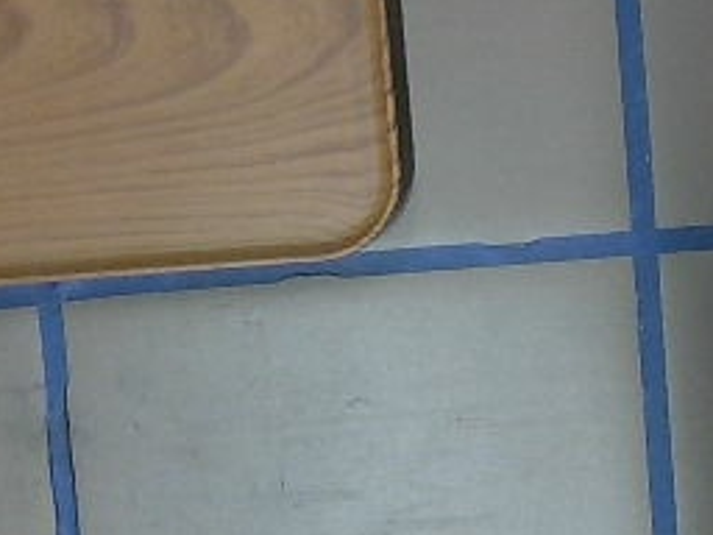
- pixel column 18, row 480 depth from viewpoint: 559 mm.
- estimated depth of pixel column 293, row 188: 526 mm.
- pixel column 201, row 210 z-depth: 535 mm.
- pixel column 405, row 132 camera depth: 514 mm.
